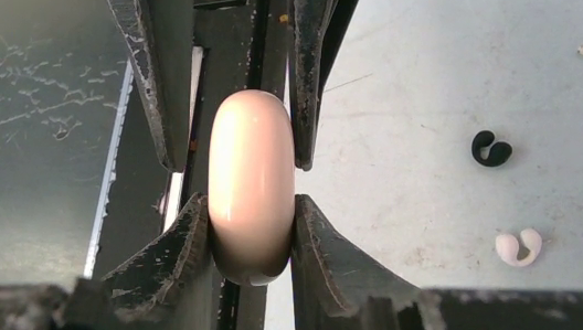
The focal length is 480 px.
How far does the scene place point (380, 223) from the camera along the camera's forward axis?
352mm

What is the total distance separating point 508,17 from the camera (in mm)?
378

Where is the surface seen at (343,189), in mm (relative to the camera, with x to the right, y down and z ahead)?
(39, 18, 367)

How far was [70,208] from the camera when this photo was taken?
418 mm

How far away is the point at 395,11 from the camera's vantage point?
40.5cm

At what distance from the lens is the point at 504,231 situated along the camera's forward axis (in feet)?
1.084

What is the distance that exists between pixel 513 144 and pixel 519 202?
0.139 feet

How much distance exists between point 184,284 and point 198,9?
1.375ft

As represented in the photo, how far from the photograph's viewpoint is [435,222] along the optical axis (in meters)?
0.343

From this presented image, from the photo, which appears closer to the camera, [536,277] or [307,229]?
[307,229]

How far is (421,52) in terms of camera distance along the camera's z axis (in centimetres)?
38.6

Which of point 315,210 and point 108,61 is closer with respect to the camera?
point 315,210

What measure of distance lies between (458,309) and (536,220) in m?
0.329

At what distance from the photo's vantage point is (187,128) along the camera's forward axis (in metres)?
0.148

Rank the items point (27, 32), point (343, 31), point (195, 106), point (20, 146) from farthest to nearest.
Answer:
1. point (27, 32)
2. point (20, 146)
3. point (195, 106)
4. point (343, 31)

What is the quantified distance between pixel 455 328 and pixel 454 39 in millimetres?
384

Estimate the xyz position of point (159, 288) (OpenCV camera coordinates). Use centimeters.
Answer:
(-2.2, 2.0, 7.7)

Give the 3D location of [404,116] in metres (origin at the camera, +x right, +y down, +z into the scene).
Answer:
(0.086, -0.038, 0.373)

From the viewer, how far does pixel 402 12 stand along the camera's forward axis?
0.402 meters

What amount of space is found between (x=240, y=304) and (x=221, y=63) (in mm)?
212

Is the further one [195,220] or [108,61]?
[108,61]

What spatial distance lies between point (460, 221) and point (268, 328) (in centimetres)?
15.5

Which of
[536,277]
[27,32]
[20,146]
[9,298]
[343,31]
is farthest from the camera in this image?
[27,32]
